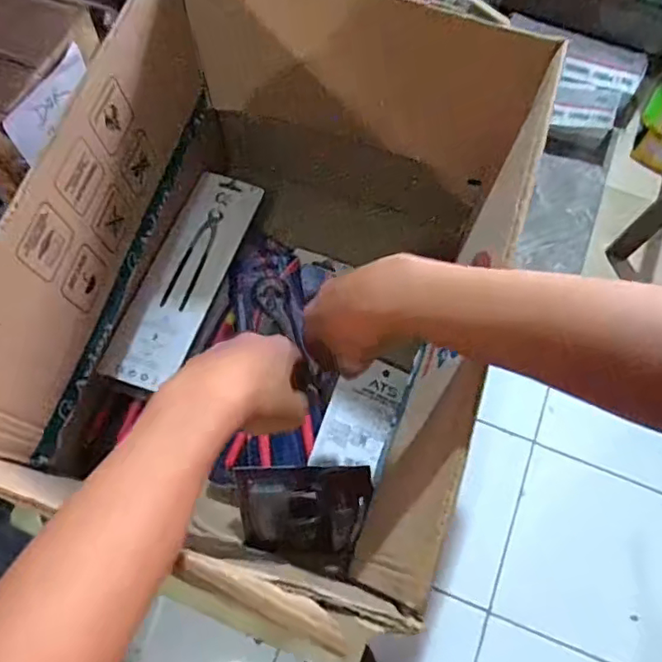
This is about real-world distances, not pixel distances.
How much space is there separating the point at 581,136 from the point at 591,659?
135.2 cm

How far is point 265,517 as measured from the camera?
1.874ft

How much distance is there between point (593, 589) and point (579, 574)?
41 millimetres

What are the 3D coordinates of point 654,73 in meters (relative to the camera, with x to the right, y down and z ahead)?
(1.002, -0.797, 1.769)

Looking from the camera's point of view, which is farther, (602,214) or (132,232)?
(602,214)

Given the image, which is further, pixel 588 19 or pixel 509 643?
pixel 588 19

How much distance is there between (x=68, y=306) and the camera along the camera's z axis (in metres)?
0.464

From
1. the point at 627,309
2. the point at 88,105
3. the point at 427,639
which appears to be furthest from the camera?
the point at 427,639

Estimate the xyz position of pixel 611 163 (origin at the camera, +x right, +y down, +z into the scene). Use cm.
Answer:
(83.2, -49.8, 169.3)

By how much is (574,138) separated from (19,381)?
166.1 cm

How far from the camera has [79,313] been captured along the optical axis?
481 millimetres

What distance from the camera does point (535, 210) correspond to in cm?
168.5

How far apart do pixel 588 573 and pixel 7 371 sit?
1331 millimetres

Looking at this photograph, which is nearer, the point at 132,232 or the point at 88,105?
the point at 88,105

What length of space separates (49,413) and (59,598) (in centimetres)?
26.5

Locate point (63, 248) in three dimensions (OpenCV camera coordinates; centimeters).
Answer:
(-20.9, -6.4, 44.4)

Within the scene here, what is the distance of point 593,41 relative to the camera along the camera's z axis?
1.624 meters

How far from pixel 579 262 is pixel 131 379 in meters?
1.371

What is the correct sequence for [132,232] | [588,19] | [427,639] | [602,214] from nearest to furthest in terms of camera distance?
1. [132,232]
2. [427,639]
3. [602,214]
4. [588,19]

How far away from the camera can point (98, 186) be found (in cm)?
46.9

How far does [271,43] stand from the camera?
0.551 metres

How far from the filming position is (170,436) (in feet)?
1.005

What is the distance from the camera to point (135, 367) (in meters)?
0.582
